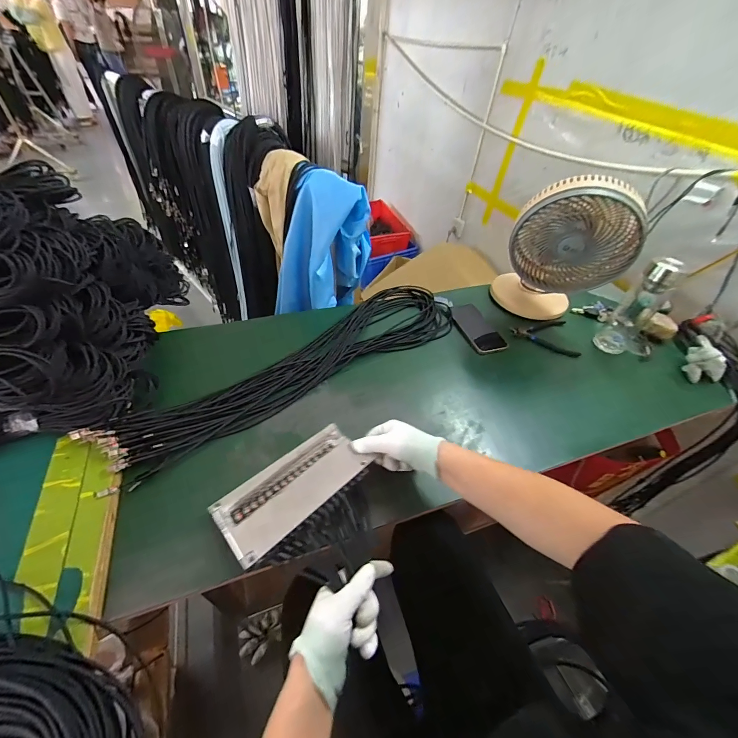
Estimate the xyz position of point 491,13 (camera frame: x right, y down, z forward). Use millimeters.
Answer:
(513, -1499, 1427)

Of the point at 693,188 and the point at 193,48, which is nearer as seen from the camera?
the point at 693,188

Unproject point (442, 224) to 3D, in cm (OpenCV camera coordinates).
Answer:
(43.1, -85.9, 201.7)

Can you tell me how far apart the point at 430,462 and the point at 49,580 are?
1.518ft

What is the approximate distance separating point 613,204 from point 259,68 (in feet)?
3.903

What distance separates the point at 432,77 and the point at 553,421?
1.990 meters

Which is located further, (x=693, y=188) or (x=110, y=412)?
(x=693, y=188)

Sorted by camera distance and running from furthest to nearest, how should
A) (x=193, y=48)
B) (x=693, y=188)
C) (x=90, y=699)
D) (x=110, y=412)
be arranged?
(x=193, y=48) → (x=693, y=188) → (x=110, y=412) → (x=90, y=699)

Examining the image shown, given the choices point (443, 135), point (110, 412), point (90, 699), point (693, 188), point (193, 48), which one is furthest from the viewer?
point (443, 135)

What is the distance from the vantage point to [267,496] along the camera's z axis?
478 mm

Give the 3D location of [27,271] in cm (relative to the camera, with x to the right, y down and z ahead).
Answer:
(-42.3, -12.1, 40.7)

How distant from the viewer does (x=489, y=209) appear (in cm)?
162.1

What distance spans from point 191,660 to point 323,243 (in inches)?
44.73

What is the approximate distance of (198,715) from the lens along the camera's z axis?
0.859 m

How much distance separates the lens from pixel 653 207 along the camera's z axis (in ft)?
3.350

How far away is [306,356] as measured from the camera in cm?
66.5

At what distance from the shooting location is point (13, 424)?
46.9 cm

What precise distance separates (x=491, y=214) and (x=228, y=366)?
140.7cm

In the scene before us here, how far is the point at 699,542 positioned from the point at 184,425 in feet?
4.256

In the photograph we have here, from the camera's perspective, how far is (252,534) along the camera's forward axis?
0.431 meters

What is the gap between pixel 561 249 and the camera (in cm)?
69.9

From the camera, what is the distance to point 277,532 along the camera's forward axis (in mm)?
438

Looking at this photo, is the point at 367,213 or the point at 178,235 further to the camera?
the point at 178,235
